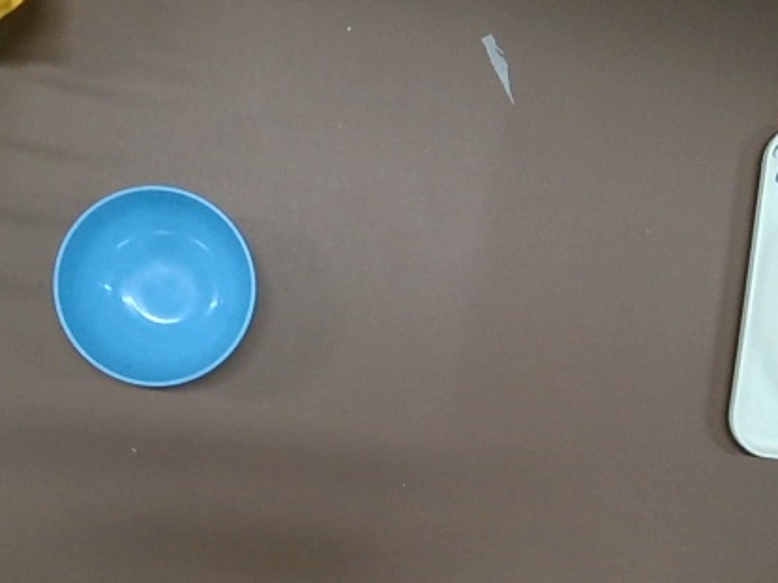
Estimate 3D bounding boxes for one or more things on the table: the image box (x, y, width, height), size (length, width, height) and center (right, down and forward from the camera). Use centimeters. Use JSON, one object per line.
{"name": "blue bowl", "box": [54, 186, 201, 200], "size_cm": [13.4, 13.1, 4.7], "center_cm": [-16.3, -0.3, 50.9]}

